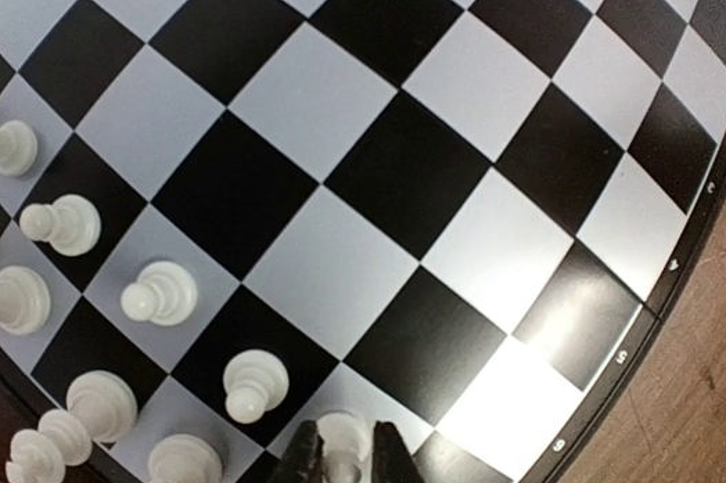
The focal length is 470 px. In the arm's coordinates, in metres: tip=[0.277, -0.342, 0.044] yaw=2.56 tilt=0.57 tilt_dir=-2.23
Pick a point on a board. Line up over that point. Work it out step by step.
Board: pixel (424, 110)
Going straight down, the gripper lands at: (346, 420)
Gap right in the image: about 0.020 m
Gap up in the image: about 0.079 m
Image right, in the arm's axes = (cos(yaw), sin(yaw)) = (cos(2.56), sin(2.56)) = (-0.836, 0.549)
Image up, in the arm's axes = (-sin(yaw), cos(yaw)) = (-0.549, -0.836)
Move = gap right * image right + gap up * image up = 0.020 * (-0.836, 0.549) + 0.079 * (-0.549, -0.836) = (-0.060, -0.055) m
New position = tip + move = (0.277, -0.342) + (-0.060, -0.055) = (0.217, -0.397) m
Distance to move = sqrt((-0.060)^2 + (-0.055)^2) = 0.081 m
Lined up before the move (within 0.02 m)? 0.081 >= 0.02, so no
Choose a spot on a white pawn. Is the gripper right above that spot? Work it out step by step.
White pawn: pixel (255, 374)
Going straight down, the gripper lands at: (346, 420)
Gap right in the image: about -0.023 m
Gap up in the image: about 0.013 m
Image right, in the arm's axes = (cos(yaw), sin(yaw)) = (cos(2.56), sin(2.56)) = (-0.836, 0.549)
Image up, in the arm's axes = (-sin(yaw), cos(yaw)) = (-0.549, -0.836)
Move = gap right * image right + gap up * image up = -0.023 * (-0.836, 0.549) + 0.013 * (-0.549, -0.836) = (0.012, -0.023) m
New position = tip + move = (0.277, -0.342) + (0.012, -0.023) = (0.289, -0.365) m
Distance to move = sqrt(0.012^2 + (-0.023)^2) = 0.026 m
Lined up (within 0.02 m)? 0.026 >= 0.02, so no
